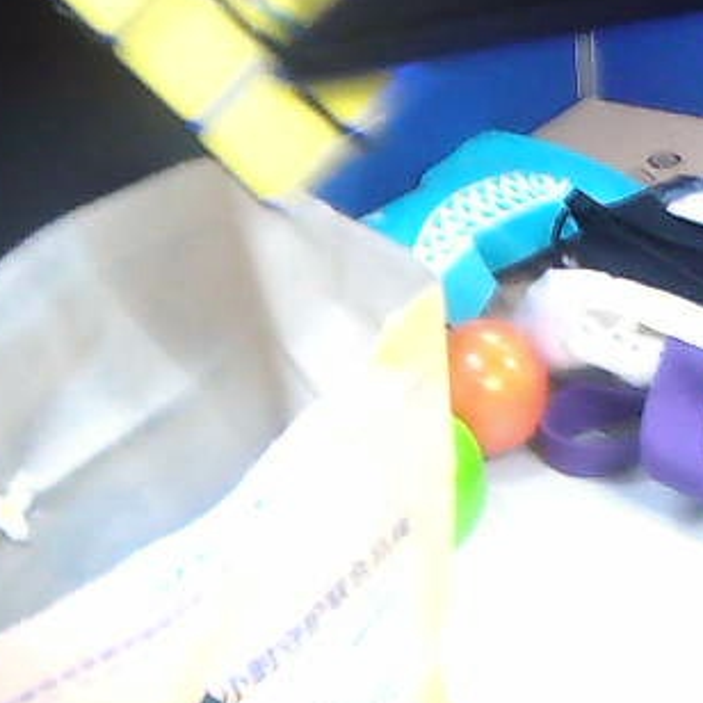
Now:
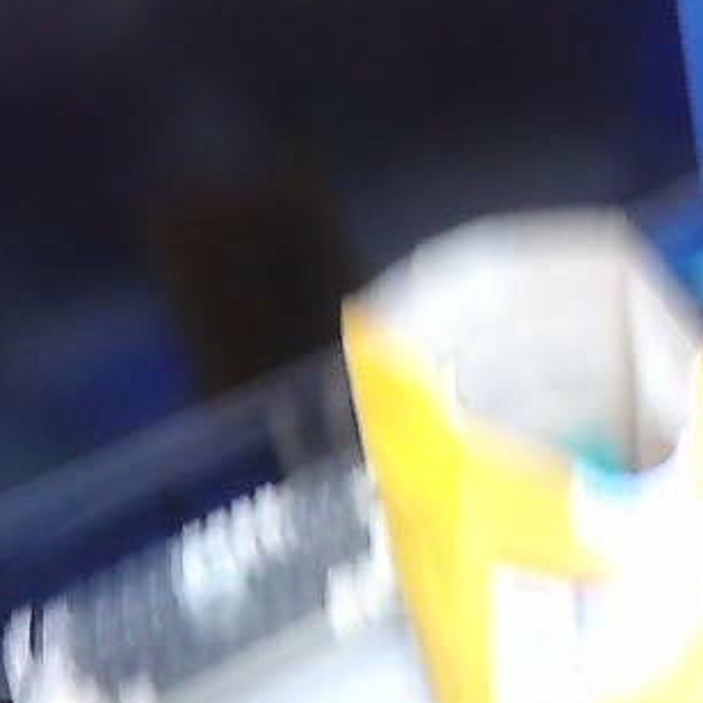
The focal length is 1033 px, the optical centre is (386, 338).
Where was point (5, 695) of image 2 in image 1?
out of view
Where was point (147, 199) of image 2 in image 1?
out of view
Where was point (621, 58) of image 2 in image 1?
out of view
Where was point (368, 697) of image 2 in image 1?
out of view
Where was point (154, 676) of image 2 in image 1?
out of view
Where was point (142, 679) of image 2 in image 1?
out of view
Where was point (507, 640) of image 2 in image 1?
out of view
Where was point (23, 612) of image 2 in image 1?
out of view
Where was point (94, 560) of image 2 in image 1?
out of view
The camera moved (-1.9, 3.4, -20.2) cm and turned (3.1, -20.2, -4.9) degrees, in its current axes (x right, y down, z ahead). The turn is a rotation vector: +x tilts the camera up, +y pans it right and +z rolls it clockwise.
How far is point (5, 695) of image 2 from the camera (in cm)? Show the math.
Same point in image 1: out of view, so can't triangulate
Depth ~ 66.9 cm
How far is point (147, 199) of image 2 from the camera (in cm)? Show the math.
Same point in image 1: out of view, so can't triangulate
Depth ~ 56.2 cm
